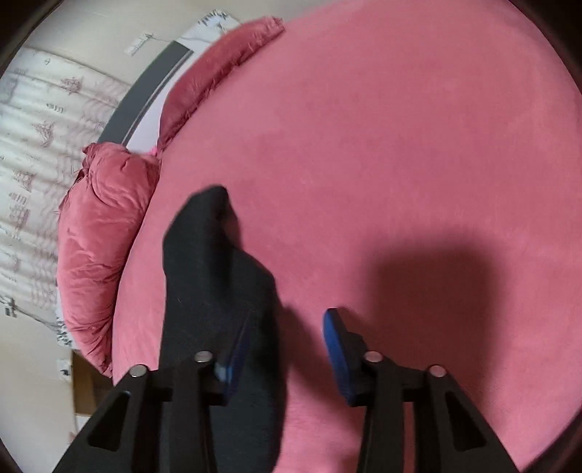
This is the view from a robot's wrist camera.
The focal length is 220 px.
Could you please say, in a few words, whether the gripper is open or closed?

The gripper is open.

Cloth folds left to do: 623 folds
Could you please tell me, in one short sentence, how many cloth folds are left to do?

There are 623 folds left to do.

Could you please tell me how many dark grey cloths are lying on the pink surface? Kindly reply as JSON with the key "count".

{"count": 1}

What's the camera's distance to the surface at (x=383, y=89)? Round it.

16 centimetres

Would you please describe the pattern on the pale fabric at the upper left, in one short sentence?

The pale fabric has a darker grey, floral-looking pattern.

